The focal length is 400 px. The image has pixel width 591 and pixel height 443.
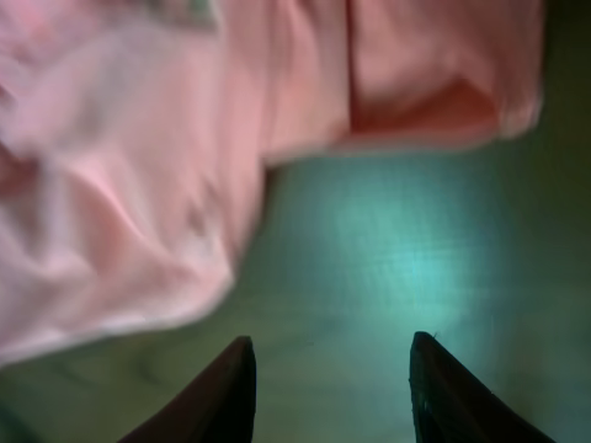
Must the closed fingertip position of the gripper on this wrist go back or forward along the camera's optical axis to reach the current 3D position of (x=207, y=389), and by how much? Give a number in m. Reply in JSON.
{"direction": "back", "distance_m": 0.026}

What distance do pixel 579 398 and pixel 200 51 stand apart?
267 millimetres

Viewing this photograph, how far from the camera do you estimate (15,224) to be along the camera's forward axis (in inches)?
10.36

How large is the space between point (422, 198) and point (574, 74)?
7.8cm

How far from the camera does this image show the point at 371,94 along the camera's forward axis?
0.171m

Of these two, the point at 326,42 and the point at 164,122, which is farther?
the point at 164,122

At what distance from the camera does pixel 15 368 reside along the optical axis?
40.5 centimetres

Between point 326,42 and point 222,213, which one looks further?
point 222,213

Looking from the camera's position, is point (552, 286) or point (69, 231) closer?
point (552, 286)

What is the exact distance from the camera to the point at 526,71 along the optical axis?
0.148 metres

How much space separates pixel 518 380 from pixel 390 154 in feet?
0.493

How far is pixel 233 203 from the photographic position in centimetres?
21.6

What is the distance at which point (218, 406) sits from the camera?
0.218 feet

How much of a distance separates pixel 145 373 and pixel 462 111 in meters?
0.309

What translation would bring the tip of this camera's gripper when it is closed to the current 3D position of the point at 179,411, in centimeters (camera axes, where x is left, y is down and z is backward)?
(2.6, -0.6, 3.2)

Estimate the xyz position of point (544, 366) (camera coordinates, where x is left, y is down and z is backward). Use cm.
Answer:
(-13.6, 7.9, -20.5)

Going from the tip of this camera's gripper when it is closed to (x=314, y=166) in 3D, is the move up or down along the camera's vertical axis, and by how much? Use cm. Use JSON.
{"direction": "up", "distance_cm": 6.2}

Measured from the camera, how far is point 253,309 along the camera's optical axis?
10.22 inches

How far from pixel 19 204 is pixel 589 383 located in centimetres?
34.6

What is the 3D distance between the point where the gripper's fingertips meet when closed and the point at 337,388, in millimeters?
191

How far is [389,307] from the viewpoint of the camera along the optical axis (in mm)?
223

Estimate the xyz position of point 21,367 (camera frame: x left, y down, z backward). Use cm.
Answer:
(25.8, 13.8, -40.0)

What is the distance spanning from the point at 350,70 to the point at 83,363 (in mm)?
338

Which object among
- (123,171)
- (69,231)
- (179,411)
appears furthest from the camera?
(69,231)

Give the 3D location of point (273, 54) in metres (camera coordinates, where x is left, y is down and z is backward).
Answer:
(0.009, -0.072, -0.173)

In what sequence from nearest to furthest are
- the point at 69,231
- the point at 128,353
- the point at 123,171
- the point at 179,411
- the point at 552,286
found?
the point at 179,411
the point at 552,286
the point at 123,171
the point at 69,231
the point at 128,353

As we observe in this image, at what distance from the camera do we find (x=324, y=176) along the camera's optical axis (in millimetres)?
199
